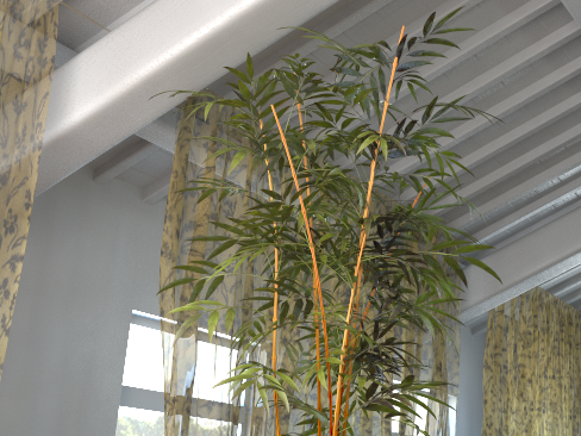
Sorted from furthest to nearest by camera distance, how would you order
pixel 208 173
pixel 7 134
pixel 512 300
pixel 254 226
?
pixel 512 300 → pixel 208 173 → pixel 7 134 → pixel 254 226

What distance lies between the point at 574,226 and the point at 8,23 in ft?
16.1

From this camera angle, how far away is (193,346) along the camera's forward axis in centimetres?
1754

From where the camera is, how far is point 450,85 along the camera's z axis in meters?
6.15

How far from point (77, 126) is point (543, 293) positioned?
1043 centimetres

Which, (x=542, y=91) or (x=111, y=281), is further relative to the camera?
(x=542, y=91)

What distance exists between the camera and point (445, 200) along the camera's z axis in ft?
24.6

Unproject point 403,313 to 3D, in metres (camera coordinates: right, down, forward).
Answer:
(0.42, 0.35, 3.91)

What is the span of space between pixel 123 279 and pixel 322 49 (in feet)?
5.63

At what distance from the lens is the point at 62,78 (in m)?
4.44

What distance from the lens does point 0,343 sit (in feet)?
27.3

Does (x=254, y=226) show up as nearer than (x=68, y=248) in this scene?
Yes

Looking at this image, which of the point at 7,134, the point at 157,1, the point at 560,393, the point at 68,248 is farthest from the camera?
the point at 560,393

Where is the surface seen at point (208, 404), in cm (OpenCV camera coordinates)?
(-67, 154, 890)

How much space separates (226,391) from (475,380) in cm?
320

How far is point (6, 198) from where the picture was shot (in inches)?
351

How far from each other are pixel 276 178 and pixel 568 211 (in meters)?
2.66

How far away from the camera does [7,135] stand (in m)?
8.97

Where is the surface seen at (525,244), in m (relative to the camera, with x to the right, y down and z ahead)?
(1.75, 0.20, 7.83)

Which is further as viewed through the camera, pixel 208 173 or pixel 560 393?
pixel 560 393

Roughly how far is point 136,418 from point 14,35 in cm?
414

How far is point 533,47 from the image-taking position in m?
6.02

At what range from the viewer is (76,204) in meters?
5.66
